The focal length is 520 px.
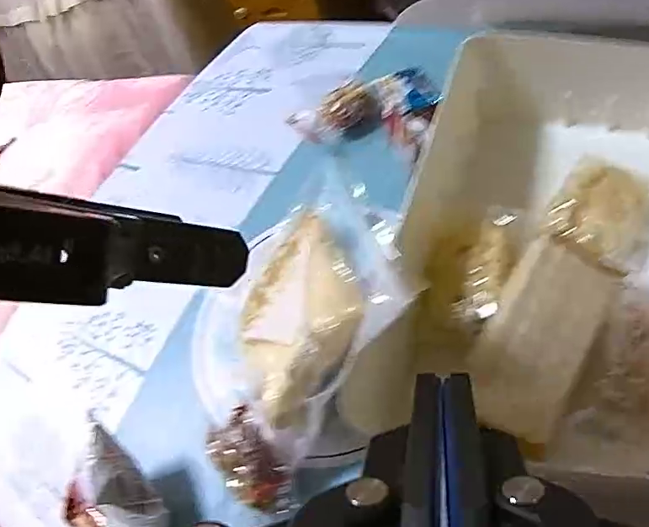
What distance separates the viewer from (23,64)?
1914 millimetres

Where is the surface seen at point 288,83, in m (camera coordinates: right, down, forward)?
(-0.048, -0.208, 0.582)

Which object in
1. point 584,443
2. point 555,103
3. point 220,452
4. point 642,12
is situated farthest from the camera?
point 642,12

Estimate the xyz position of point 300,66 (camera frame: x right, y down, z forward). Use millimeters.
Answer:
(-37, -236, 598)

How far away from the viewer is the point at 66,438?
38.7 centimetres

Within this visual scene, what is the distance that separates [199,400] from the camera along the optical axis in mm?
366

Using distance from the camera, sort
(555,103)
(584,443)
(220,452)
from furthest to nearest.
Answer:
1. (555,103)
2. (220,452)
3. (584,443)

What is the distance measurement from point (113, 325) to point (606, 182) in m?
0.420

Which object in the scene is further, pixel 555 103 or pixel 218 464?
pixel 555 103

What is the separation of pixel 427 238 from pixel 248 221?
0.635 feet

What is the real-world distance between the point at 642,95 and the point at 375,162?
0.240m

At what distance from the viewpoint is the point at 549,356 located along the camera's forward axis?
0.849ft

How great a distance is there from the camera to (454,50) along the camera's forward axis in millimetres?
524

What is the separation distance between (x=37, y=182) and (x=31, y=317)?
1.807ft

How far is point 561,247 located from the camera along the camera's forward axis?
0.922ft

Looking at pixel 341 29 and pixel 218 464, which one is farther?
pixel 341 29

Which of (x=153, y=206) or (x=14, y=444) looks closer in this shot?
(x=14, y=444)

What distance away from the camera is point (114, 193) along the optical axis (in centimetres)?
56.3

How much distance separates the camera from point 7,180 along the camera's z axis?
951 millimetres

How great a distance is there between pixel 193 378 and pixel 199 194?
0.684ft

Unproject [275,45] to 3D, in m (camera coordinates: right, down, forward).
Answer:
(-0.074, -0.284, 0.642)

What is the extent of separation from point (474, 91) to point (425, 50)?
18.2 cm

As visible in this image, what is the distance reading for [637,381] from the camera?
0.237 m
